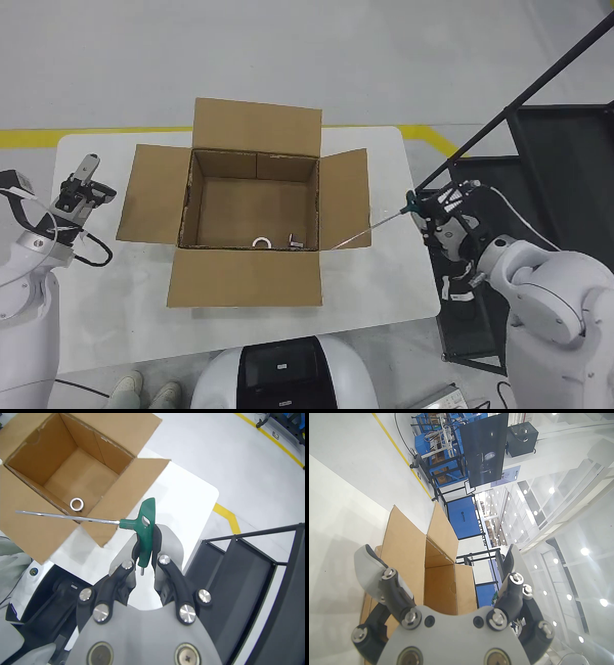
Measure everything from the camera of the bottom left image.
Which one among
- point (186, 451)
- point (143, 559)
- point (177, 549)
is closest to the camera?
point (177, 549)

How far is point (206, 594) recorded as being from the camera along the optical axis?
0.065m

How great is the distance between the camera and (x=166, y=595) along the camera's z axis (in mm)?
79

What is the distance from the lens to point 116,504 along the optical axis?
24.0cm

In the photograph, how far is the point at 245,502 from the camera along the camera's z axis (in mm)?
1214

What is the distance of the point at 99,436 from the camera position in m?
0.302

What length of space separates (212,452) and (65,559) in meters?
1.734

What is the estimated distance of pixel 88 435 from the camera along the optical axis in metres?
0.333

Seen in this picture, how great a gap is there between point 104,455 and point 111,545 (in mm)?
321

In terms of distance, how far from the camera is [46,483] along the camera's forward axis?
0.424 metres

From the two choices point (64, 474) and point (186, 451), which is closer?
point (64, 474)

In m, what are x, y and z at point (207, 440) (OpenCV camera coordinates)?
(0.739, -1.138, 1.274)

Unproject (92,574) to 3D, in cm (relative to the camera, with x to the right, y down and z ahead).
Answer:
(-20.7, 15.1, 42.4)

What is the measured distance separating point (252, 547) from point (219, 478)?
92.2cm

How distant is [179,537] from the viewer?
0.456 meters

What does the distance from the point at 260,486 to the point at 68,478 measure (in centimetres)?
193.8

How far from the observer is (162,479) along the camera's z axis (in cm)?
47.3

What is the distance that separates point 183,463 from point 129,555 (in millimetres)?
1431

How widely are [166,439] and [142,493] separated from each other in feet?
4.822

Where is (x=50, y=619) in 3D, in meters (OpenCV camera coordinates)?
(-0.551, 0.485, 0.600)

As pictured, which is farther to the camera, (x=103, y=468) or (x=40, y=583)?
(x=40, y=583)

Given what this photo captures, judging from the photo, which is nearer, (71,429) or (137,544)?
(137,544)

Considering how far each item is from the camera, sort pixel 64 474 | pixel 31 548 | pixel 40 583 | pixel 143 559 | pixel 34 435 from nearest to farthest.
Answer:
pixel 143 559
pixel 31 548
pixel 34 435
pixel 64 474
pixel 40 583
